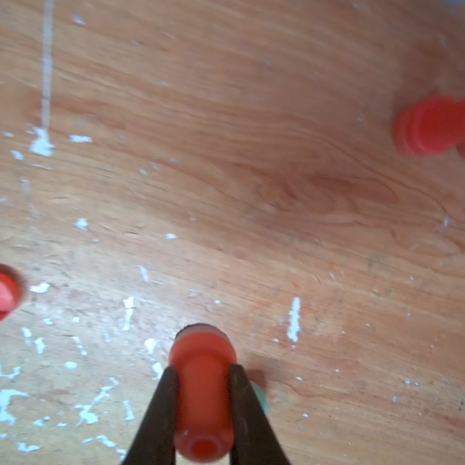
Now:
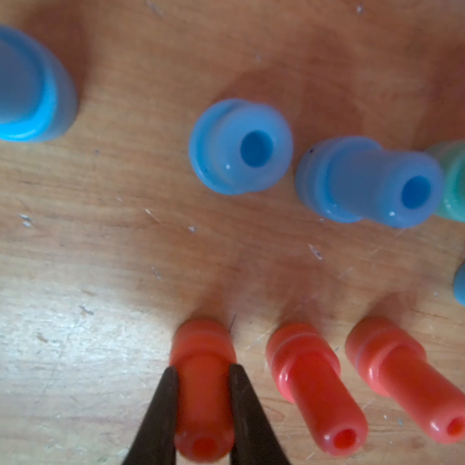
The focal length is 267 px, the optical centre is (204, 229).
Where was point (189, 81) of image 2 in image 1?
out of view
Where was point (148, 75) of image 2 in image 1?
out of view
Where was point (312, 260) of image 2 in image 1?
[439, 48]
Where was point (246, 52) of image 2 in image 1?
out of view
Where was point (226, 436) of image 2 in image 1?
on the gripper
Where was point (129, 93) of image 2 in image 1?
out of view
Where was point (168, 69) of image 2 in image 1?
out of view
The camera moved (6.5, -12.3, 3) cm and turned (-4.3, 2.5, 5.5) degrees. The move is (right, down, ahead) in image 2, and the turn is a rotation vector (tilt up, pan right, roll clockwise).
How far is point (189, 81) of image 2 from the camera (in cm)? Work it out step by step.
Match in image 1: out of view, so can't triangulate
Depth ≈ 8.7 cm
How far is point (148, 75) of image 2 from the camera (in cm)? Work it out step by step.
Match in image 1: out of view, so can't triangulate
Depth ≈ 8.6 cm
